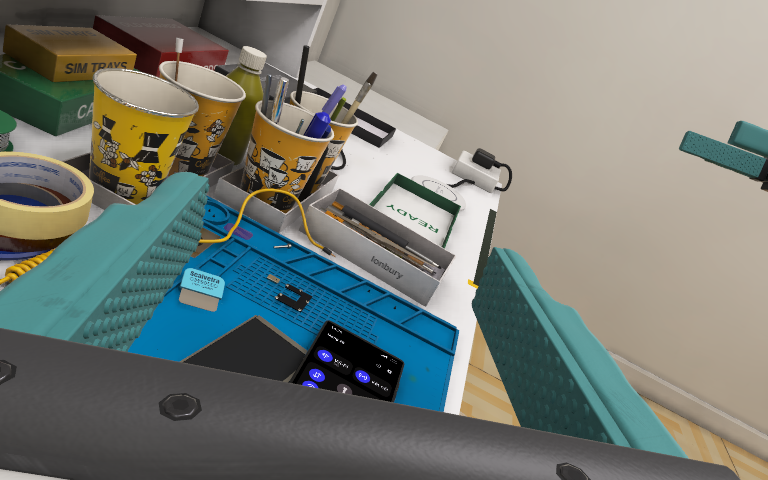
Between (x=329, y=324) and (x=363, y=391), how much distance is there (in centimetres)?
7.2

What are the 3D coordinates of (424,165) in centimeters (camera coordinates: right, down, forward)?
(7.3, -13.5, 100.3)

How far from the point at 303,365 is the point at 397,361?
0.092 metres

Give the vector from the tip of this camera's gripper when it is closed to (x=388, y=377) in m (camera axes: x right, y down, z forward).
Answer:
(0.016, 0.110, 0.264)

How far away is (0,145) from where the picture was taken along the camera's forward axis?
0.494 metres

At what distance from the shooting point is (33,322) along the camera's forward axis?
0.286 ft

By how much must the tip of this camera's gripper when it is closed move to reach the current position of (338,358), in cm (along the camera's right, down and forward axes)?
(-2.4, 9.2, 25.5)

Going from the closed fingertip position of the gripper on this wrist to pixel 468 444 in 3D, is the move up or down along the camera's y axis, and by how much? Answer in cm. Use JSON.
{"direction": "down", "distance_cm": 2.5}

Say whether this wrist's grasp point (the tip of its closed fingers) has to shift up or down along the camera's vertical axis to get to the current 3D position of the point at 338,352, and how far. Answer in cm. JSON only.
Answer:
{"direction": "down", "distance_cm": 8.9}

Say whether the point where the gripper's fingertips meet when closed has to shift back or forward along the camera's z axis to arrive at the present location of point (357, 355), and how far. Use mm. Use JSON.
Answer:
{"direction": "forward", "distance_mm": 269}

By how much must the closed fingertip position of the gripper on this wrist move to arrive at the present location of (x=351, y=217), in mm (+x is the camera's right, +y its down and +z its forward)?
(-26, -28, 459)

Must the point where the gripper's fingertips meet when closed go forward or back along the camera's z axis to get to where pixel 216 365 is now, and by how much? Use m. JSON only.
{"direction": "forward", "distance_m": 0.208}

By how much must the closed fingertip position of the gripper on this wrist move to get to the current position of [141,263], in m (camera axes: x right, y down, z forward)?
(-0.039, 0.003, -0.068)

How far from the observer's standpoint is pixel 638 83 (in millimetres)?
1846

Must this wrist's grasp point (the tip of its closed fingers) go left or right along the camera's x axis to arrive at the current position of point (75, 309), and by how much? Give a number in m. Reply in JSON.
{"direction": "left", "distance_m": 0.041}

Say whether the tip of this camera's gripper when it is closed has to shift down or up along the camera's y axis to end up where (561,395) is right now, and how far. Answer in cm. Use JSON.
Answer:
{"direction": "down", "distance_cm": 3.2}

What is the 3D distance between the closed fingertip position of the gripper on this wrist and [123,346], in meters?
0.082

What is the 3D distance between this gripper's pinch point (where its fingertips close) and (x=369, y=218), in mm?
484

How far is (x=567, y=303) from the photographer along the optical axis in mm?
2188
